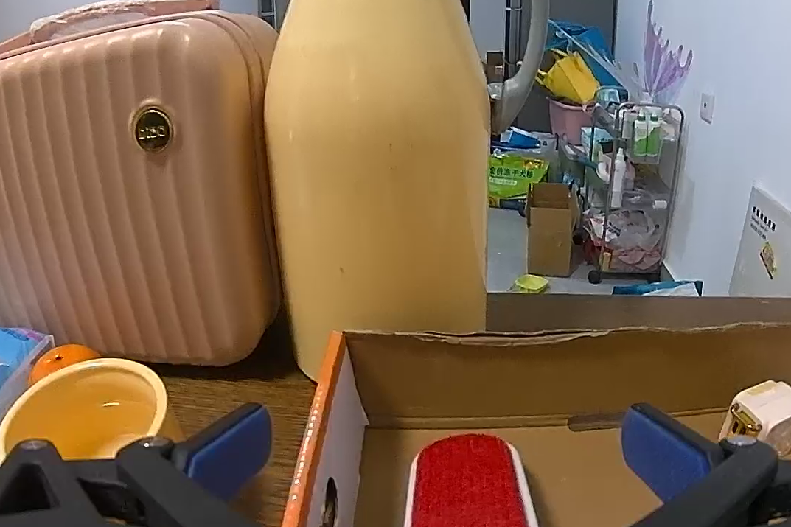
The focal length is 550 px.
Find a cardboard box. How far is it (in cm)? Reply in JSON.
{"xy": [551, 211], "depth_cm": 201.7}
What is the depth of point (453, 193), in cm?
32.0
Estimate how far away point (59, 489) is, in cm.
6.8
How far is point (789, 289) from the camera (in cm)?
110.4
